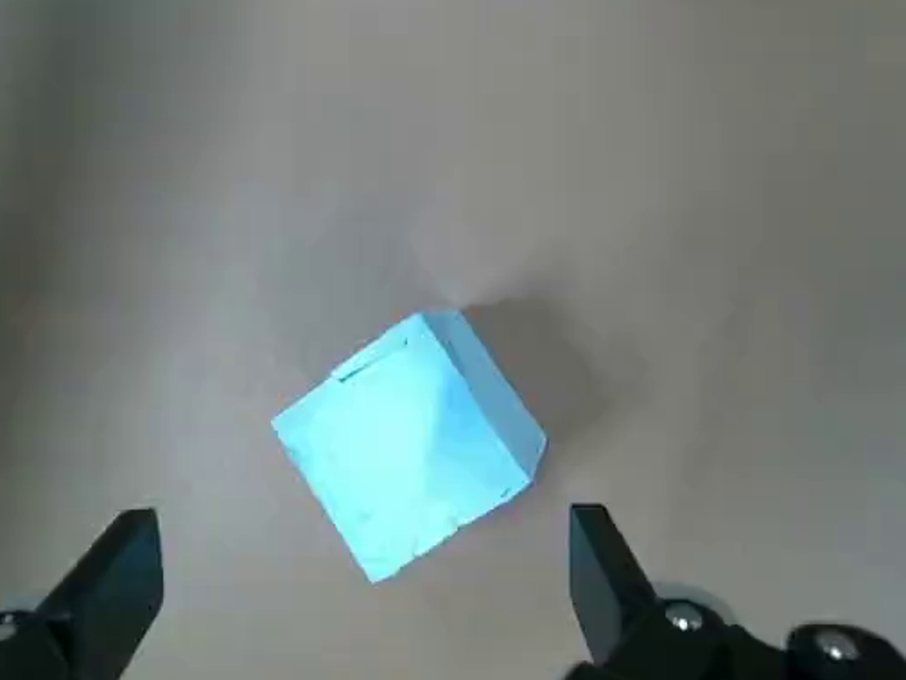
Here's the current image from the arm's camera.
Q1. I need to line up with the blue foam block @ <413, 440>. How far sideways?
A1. 1.0 cm to the right.

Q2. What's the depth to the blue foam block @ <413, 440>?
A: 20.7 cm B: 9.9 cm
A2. A: 20.7 cm

